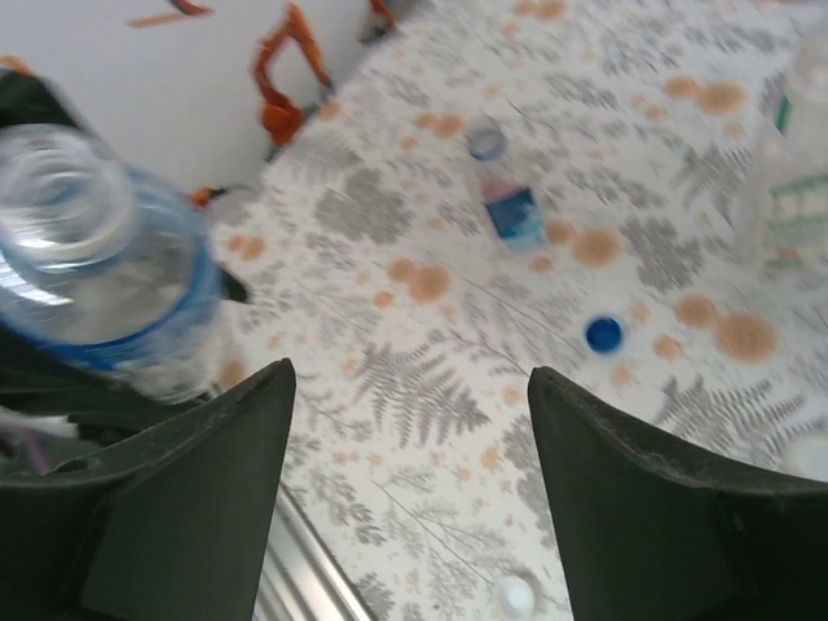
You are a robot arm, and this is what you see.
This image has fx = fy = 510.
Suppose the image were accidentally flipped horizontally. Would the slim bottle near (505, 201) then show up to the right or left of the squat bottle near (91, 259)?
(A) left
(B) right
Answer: A
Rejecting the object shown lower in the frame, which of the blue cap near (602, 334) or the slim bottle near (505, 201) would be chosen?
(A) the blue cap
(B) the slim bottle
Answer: B
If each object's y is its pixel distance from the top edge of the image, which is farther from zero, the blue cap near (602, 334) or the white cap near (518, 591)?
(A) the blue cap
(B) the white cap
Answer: B
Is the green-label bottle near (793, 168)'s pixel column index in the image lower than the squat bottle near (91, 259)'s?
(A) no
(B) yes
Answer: A
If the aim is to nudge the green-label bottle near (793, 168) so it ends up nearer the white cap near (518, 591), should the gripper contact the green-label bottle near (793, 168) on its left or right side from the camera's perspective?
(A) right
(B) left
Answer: A
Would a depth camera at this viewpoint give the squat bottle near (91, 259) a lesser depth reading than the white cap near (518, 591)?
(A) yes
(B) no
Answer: A
